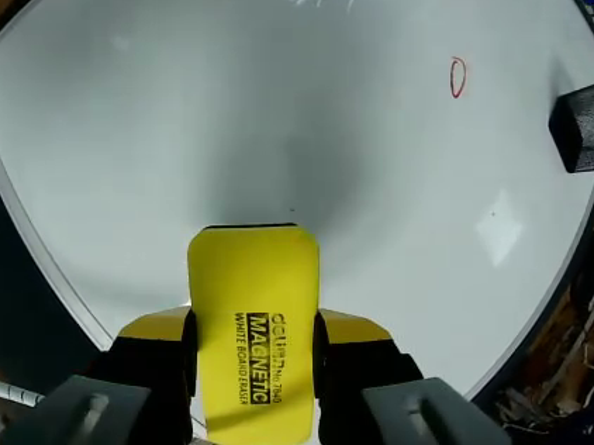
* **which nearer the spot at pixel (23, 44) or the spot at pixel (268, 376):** spot at pixel (268, 376)
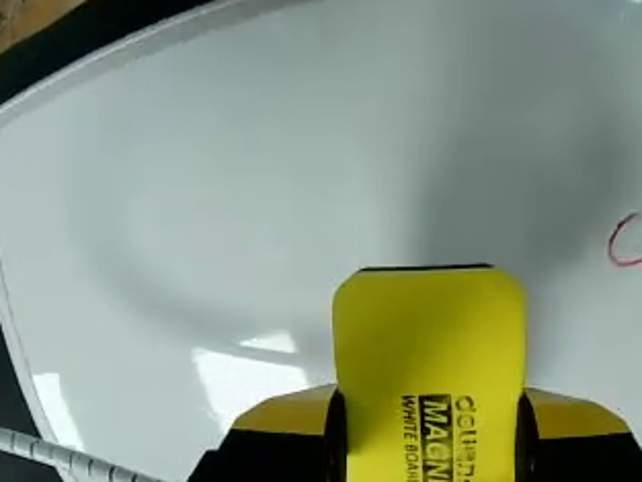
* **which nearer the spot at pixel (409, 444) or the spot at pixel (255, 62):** spot at pixel (409, 444)
